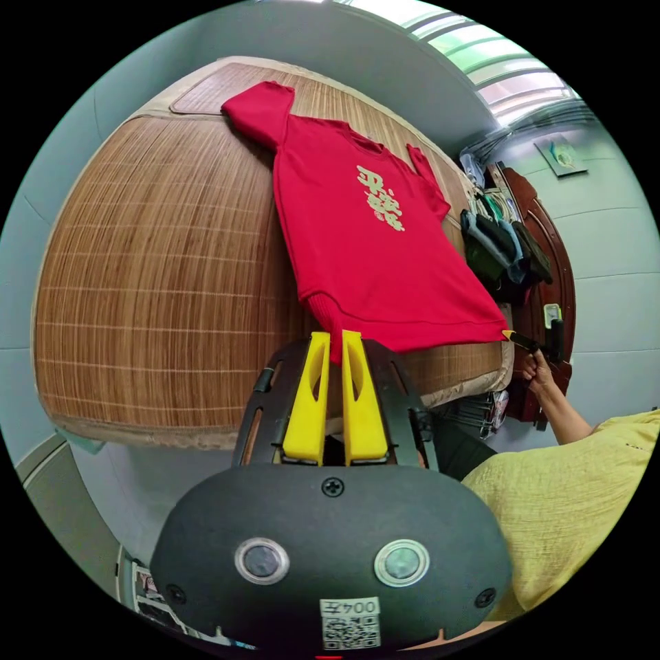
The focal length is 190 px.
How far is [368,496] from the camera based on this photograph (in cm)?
4.3

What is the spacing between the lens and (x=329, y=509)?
0.132ft
